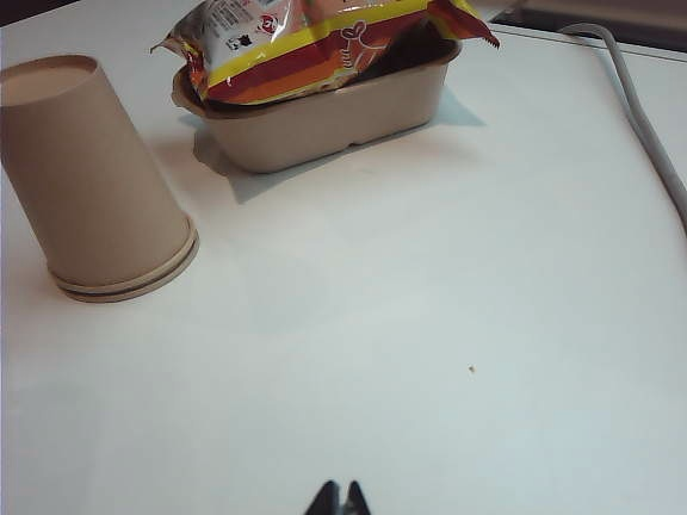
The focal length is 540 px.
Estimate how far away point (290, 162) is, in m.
0.35
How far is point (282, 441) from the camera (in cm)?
20.8
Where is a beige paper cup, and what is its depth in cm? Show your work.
Location: (115, 235)
Edge pixels: (39, 60), (141, 293)
Size in the image = √((141 - 39)² + (293 - 60)²) = 254 px
Physical size ≈ 11.6 cm
Distance from the camera = focal length × physical size / size in the image = 540 × 11.6 / 254 = 24.7 cm
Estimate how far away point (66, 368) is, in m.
0.24
